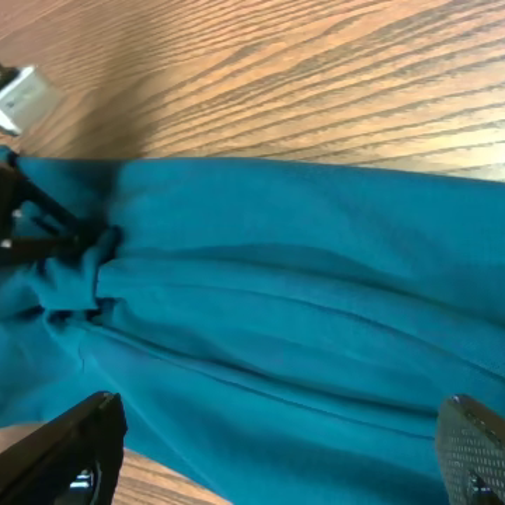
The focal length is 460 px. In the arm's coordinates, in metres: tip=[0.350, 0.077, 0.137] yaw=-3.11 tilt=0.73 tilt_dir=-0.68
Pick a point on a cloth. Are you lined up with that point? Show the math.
Cloth: at (397, 281)
Spot straight below the gripper: (446, 335)
Gap right in the picture ~ -0.024 m
Gap up in the picture ~ 0.023 m
Picture right, in the arm's axes = (cos(yaw), sin(yaw)) = (cos(-3.11), sin(-3.11)) = (-1.000, -0.032)
Picture up, in the arm's axes = (-sin(yaw), cos(yaw)) = (0.032, -1.000)
Move = gap right * picture right + gap up * picture up = -0.024 * (-1.000, -0.032) + 0.023 * (0.032, -1.000) = (0.025, -0.022) m
Goal = tip + move = (0.350, 0.077) + (0.025, -0.022) = (0.375, 0.055) m
Length of the move = sqrt(0.025**2 + (-0.022)**2) = 0.033 m
Lined up (within 0.02 m)? 0.033 >= 0.02, so no
